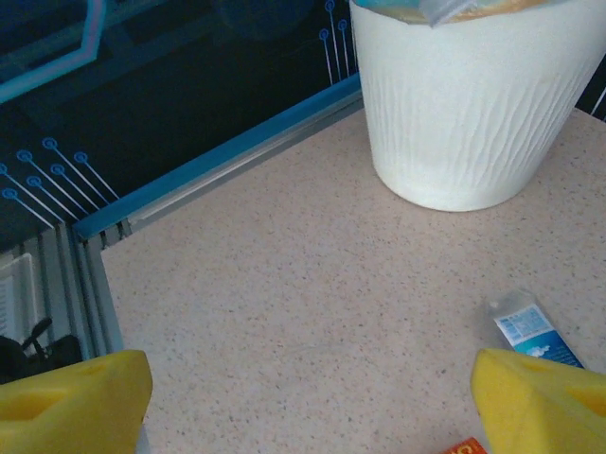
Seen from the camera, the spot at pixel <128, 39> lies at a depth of 18.7 inches.
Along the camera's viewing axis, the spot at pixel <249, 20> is 21.0 inches out.
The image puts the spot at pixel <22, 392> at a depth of 2.7 inches.
